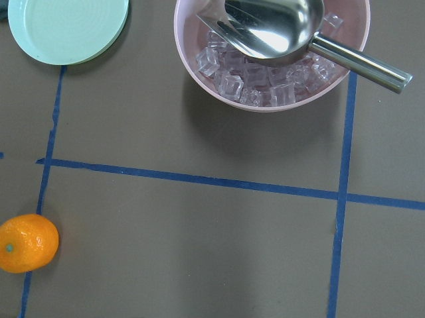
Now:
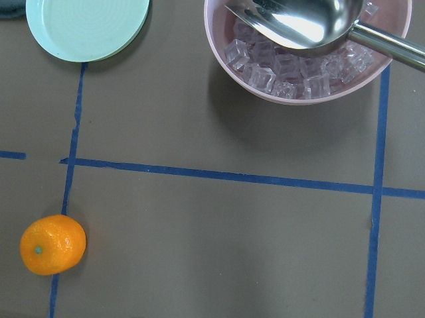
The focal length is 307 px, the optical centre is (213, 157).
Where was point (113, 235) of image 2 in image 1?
[86, 235]
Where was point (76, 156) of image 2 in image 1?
[52, 157]
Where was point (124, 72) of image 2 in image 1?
[102, 76]
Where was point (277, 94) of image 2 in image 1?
[244, 101]
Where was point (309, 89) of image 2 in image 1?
[275, 97]
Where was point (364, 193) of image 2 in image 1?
[329, 198]
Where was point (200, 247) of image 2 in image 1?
[171, 248]
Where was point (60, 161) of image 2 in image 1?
[37, 162]
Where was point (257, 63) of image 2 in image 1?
[227, 71]
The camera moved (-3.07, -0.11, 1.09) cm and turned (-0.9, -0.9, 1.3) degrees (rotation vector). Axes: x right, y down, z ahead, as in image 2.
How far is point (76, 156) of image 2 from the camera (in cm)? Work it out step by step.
Same point in image 1: (52, 157)
Lens distortion: small
Without the rotation = (52, 157) rotated by (0.9, 0.9, -1.3) degrees = (58, 156)
Disparity in x = 58 - 76 = -18 px
Pixels from centre = 58 - 213 = -155 px
Depth = (focal length * move right - pixels from centre * move ahead) / disparity = (307 * (-3.07) - (-155) * 1.09) / (-18) = (-942.49 - (-168.95)) / (-18) = -773.54 / (-18) = 43.0 cm
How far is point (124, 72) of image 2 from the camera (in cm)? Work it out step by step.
Same point in image 1: (102, 76)
Lens distortion: small
Without the rotation = (102, 76) rotated by (0.9, 0.9, -1.3) degrees = (105, 74)
Disparity in x = 105 - 124 = -19 px
Pixels from centre = 105 - 213 = -108 px
Depth = (focal length * move right - pixels from centre * move ahead) / disparity = (307 * (-3.07) - (-108) * 1.09) / (-19) = (-942.49 - (-117.72)) / (-19) = -824.77 / (-19) = 43.4 cm
